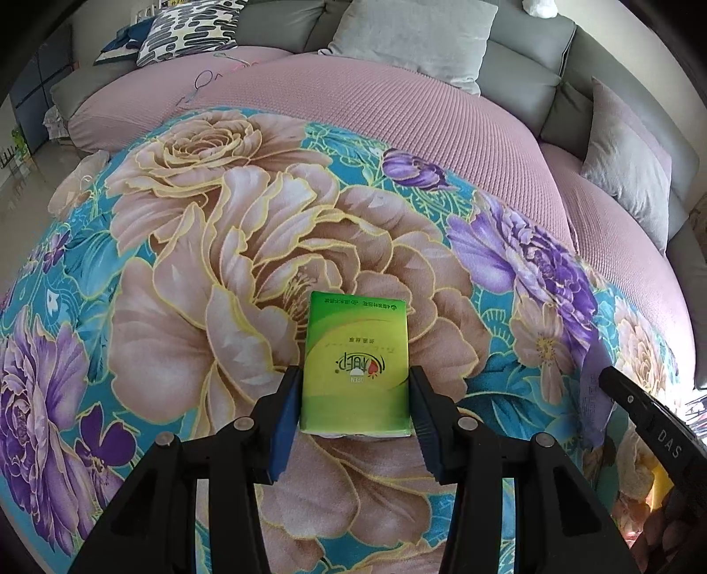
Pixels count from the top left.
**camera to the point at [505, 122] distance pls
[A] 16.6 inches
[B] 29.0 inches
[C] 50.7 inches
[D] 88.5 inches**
A

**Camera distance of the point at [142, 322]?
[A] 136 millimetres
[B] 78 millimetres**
A

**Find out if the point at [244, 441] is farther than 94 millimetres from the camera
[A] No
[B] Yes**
A

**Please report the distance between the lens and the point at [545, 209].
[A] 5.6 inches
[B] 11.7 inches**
B

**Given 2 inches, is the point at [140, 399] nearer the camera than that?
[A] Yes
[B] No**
B

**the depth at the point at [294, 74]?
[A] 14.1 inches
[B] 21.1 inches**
A

